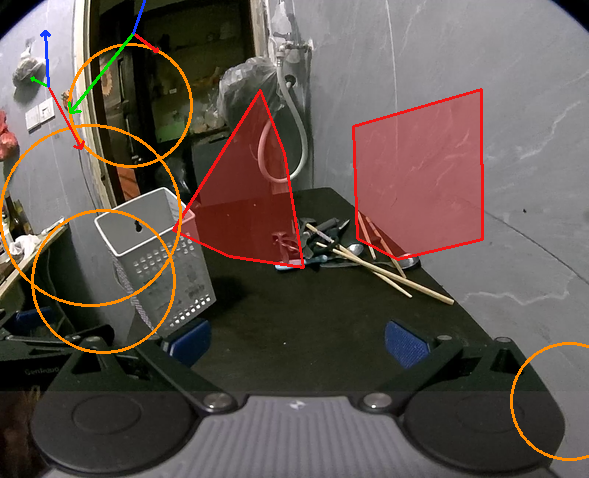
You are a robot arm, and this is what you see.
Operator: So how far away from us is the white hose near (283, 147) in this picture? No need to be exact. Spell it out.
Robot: Ninety-nine centimetres
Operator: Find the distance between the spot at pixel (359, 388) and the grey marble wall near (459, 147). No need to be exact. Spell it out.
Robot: Thirty-one centimetres
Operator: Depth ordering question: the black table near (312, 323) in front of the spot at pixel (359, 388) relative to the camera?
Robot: No
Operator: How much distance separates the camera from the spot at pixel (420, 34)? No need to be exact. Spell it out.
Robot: Twenty-six centimetres
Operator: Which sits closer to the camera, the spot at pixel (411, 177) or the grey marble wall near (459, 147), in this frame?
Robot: The grey marble wall near (459, 147)
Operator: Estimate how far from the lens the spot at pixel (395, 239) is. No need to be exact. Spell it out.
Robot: Fifty-one centimetres
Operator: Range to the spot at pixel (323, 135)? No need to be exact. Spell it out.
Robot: Eighty centimetres
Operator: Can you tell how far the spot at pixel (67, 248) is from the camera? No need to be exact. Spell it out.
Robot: Ninety-two centimetres
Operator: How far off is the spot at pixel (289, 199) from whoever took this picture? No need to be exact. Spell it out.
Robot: Seventy-seven centimetres
